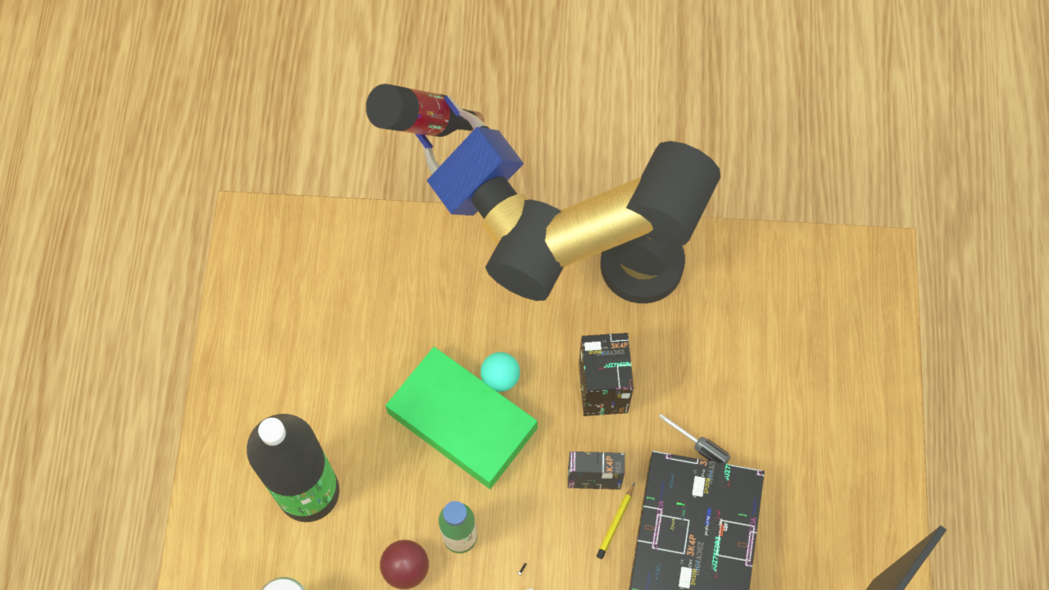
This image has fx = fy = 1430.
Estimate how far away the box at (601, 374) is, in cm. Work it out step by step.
True size ≈ 7.0 cm
Edge pixels: (579, 376), (631, 372)
Apparent size = sqrt((631 - 579)^2 + (376 - 372)^2) = 52 px
Depth = focal length * true size / apparent size = 1430 * 7.0 / 52 = 192.5 cm
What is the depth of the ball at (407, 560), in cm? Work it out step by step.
True size ≈ 6.5 cm
Edge pixels: (387, 582), (421, 547)
Apparent size = sqrt((421 - 387)^2 + (582 - 547)^2) = 49 px
Depth = focal length * true size / apparent size = 1430 * 6.5 / 49 = 189.7 cm
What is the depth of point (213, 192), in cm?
291.1
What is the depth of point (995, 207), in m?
2.89
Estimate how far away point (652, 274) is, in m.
2.00
